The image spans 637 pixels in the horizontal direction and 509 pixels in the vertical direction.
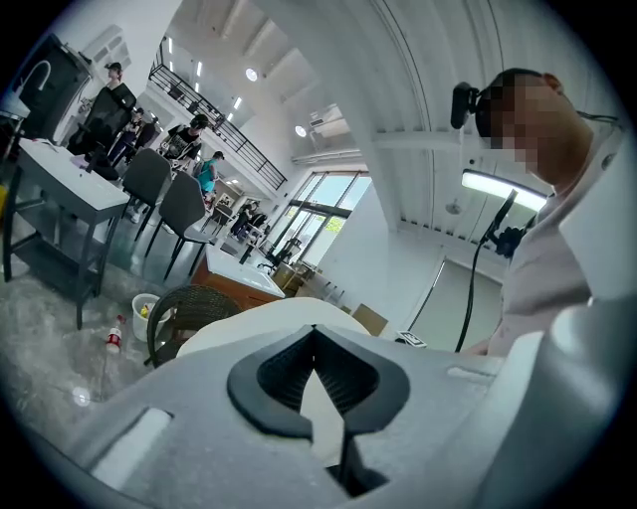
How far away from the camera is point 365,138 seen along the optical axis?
4.987 ft

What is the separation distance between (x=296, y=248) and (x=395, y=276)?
2.448m

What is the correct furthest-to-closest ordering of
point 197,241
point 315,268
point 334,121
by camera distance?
point 334,121 > point 315,268 > point 197,241

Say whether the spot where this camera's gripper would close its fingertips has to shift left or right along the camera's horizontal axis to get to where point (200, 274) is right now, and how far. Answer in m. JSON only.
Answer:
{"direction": "left", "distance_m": 0.771}

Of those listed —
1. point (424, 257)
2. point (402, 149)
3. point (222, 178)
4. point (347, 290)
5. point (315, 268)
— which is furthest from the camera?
point (222, 178)

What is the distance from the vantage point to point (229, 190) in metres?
6.022

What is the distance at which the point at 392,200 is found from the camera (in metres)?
2.420

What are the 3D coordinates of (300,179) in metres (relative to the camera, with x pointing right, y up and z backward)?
(-0.675, 3.245, -6.323)

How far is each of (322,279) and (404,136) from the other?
9.283 feet

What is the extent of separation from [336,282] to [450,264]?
2.358 m

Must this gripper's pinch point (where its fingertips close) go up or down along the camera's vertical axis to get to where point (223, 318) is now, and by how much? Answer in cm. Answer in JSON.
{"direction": "down", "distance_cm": 34.2}

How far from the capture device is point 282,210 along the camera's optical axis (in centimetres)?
612.2

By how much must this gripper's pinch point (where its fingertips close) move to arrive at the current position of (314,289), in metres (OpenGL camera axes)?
(-0.034, -0.775, -3.086)

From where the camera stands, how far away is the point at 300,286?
11.133 ft

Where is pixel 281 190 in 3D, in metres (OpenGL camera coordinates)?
(-1.606, 2.909, -6.718)

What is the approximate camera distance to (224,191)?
5.903 metres

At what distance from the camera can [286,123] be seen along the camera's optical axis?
209.67 inches

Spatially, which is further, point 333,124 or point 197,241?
point 333,124

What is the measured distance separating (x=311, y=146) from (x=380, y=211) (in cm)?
521.3

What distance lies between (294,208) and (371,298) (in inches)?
183.97

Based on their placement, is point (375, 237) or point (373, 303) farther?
point (375, 237)

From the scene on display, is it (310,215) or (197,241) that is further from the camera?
(310,215)

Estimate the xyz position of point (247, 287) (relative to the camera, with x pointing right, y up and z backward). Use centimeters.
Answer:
(-44.5, -23.8, -92.3)

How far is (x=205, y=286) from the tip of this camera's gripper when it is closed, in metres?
0.851

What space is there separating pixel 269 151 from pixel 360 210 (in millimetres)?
4985

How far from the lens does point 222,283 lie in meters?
0.797

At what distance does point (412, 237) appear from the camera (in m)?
2.750
